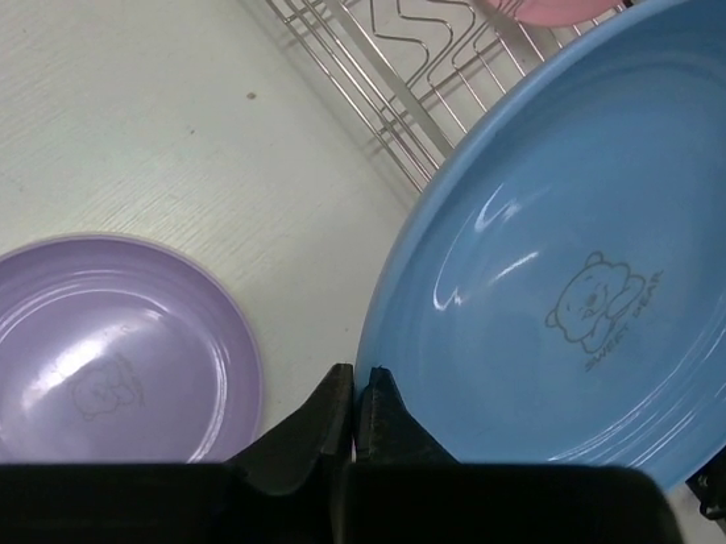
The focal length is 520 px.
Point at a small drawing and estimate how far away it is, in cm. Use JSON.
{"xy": [602, 290], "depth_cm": 18.0}
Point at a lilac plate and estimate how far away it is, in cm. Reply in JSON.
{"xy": [113, 354], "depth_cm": 34.5}
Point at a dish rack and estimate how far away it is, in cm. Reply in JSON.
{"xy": [418, 66], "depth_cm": 45.4}
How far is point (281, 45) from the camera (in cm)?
40.9
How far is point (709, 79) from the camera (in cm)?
14.8
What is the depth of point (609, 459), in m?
0.224
